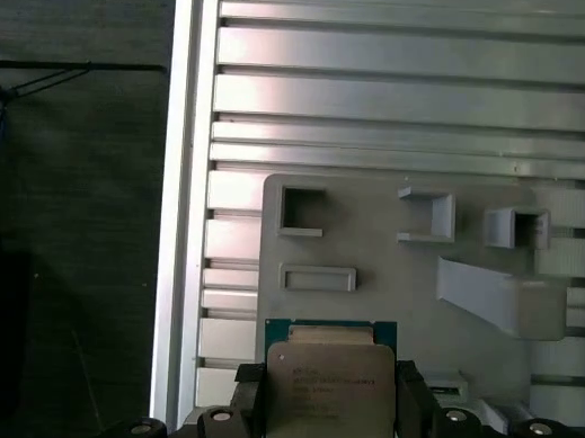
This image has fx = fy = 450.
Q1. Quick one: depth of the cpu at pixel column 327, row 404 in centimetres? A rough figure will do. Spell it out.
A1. fifteen centimetres

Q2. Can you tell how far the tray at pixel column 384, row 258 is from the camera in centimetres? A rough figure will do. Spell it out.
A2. thirty-five centimetres

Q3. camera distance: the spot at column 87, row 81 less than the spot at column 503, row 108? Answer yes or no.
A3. no

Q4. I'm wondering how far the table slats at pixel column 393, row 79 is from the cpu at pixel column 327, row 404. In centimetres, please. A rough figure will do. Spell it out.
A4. twenty-nine centimetres

